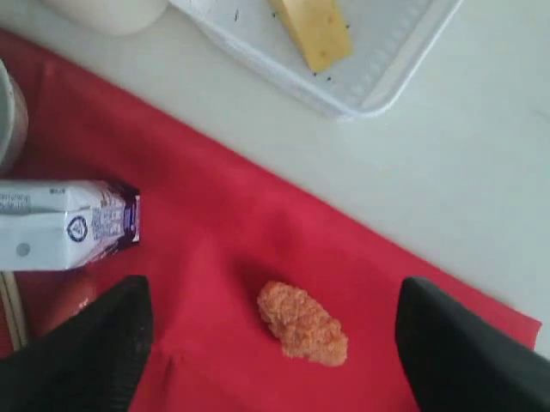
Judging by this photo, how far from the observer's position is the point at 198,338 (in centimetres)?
30.2

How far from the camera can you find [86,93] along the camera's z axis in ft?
1.00

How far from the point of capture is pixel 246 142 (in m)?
0.30

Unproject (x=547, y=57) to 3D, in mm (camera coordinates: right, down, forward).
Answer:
(188, -90, 293)

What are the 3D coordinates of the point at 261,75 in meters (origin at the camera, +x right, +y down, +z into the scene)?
(-0.008, -0.081, 0.300)

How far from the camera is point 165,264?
30.5cm

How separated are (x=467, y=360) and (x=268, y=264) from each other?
0.22 meters

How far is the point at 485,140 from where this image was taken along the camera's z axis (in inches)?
11.61

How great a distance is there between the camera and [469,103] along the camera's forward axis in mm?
296

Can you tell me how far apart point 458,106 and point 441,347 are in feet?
0.79

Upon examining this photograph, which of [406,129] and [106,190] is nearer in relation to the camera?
[106,190]

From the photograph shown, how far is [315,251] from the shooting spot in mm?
291

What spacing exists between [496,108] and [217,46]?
20.0cm

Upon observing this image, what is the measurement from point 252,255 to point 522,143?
0.20 m

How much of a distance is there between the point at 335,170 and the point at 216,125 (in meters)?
0.09

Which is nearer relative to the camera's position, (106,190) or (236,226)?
(106,190)

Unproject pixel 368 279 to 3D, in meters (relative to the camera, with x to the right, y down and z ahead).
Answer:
(0.064, 0.062, 0.288)

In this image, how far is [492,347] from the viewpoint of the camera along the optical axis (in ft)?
0.27

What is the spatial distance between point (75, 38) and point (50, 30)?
0.02 meters

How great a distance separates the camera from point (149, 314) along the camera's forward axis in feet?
0.38
